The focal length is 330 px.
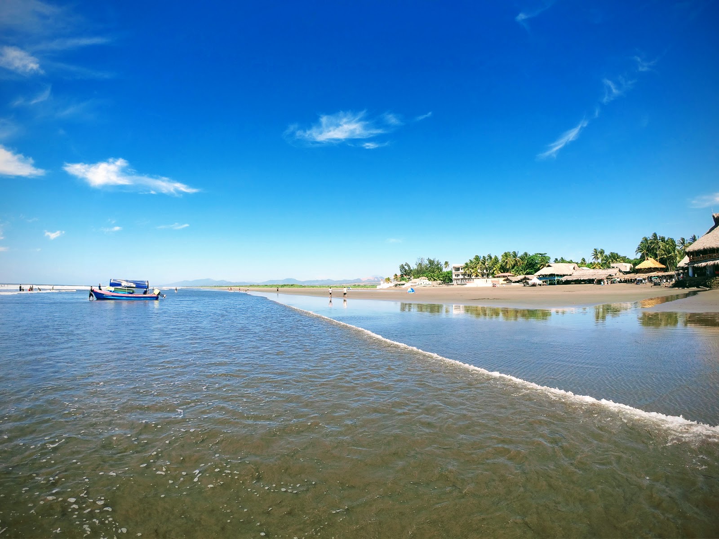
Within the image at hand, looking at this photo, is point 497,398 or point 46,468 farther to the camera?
point 497,398

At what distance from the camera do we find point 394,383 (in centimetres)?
907

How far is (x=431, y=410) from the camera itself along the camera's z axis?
23.2 feet

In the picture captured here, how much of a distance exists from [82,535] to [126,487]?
2.83ft

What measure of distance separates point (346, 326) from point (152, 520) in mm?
17942

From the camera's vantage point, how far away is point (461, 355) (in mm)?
12258

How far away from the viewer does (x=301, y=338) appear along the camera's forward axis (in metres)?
17.0

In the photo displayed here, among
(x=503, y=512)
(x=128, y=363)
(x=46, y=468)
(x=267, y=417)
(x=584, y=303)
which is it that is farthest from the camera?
(x=584, y=303)

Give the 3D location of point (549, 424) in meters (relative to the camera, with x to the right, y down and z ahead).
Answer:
(3.61, 2.95, 6.18)

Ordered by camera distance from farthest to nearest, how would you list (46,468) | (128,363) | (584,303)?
(584,303) > (128,363) > (46,468)

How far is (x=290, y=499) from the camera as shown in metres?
4.17

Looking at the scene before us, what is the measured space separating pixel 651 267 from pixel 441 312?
75.2m

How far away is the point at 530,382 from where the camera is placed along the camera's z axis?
28.9 feet

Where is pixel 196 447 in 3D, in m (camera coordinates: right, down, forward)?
(-2.80, 3.06, 5.59)

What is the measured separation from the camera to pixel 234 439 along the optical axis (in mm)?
5863

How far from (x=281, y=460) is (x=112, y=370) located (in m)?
9.01

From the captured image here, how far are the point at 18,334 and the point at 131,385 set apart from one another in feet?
51.8

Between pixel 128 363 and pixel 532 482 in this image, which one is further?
pixel 128 363

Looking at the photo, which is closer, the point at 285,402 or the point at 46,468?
the point at 46,468

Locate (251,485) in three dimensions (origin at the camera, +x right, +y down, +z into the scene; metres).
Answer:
(-1.49, 2.98, 4.49)

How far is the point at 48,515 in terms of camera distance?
394cm

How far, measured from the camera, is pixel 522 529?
11.8ft

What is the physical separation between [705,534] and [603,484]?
98cm
